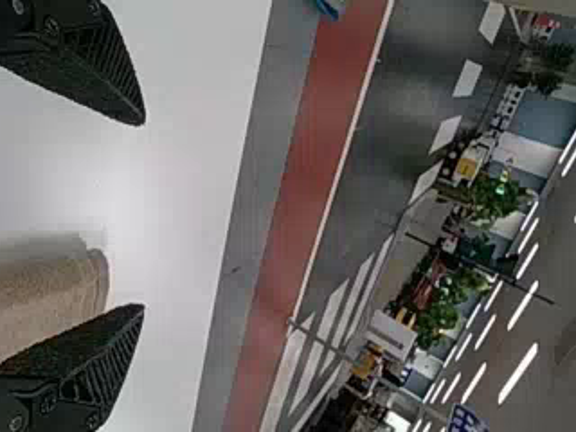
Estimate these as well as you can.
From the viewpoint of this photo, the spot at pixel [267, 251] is nine feet away.
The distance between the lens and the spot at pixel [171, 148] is one foot.
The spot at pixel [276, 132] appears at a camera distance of seven feet.
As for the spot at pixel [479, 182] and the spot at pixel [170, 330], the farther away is the spot at pixel [479, 182].
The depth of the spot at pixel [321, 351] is nineteen feet.
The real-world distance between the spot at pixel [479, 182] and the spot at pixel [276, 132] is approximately twenty-seven feet.
